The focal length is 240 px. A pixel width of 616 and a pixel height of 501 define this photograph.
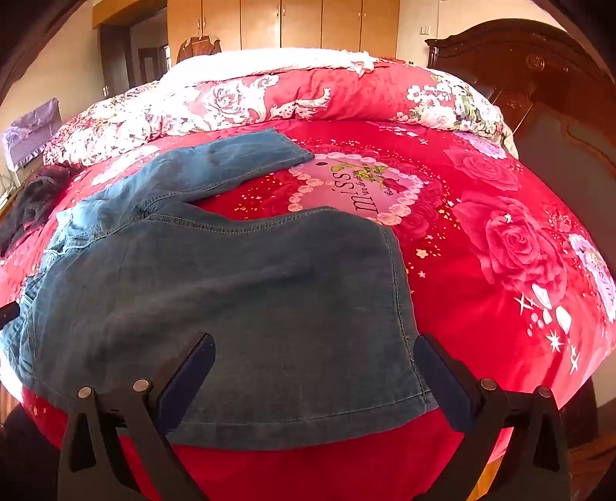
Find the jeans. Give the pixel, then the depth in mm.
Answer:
(215, 277), 202 mm

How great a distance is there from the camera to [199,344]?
3.67 inches

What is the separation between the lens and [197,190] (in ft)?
1.016

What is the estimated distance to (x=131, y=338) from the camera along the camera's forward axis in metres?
0.155

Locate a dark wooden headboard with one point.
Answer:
(539,88)

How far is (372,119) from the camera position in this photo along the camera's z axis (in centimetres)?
58.7

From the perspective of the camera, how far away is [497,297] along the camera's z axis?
0.675 ft

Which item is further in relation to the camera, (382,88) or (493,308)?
(382,88)

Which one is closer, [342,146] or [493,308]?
[493,308]

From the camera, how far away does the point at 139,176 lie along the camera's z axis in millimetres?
332

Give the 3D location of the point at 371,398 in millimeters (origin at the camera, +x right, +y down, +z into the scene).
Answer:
(40, 92, 142)

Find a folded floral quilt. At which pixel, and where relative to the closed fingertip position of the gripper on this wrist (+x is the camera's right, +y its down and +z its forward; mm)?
(269, 100), offset (-116, -466, 372)

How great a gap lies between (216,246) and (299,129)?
0.431 m

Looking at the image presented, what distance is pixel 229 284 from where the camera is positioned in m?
0.191

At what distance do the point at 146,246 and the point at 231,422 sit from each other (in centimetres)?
20.9

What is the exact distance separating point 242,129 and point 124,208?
381 mm

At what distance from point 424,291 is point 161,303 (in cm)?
24.4

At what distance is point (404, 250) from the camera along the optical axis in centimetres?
25.0

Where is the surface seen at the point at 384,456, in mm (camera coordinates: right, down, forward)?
(50, 135, 122)
